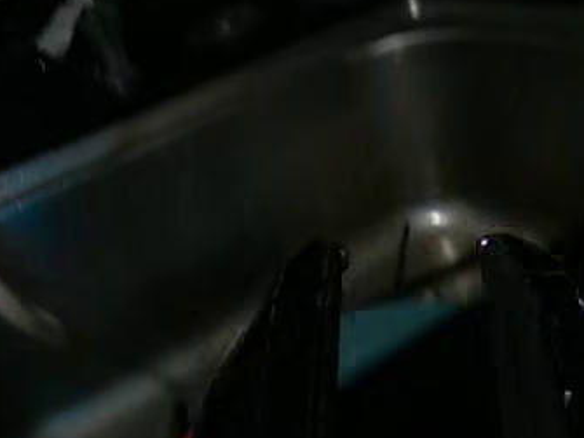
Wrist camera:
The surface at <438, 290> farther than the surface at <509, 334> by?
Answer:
0.511 m
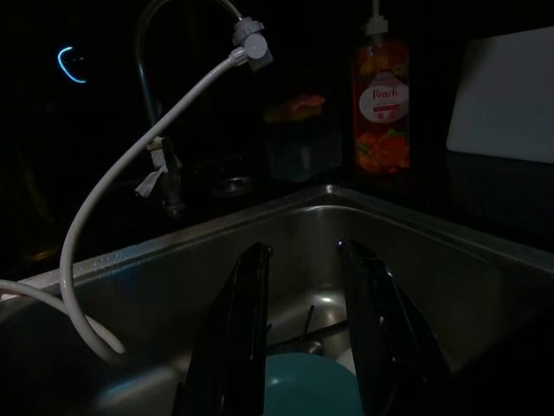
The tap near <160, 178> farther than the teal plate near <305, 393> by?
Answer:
0.083 m
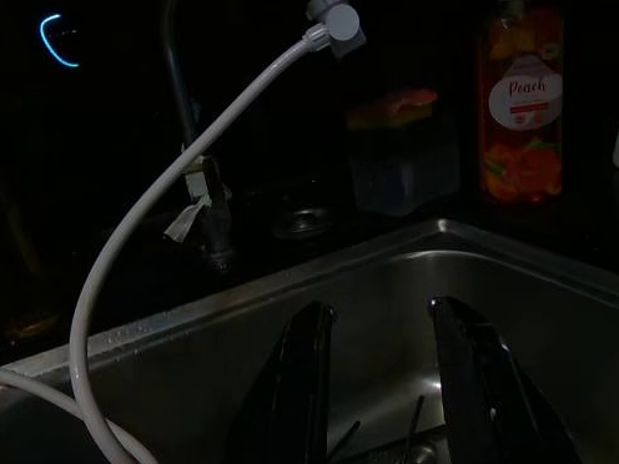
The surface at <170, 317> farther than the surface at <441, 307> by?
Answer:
0.413 m
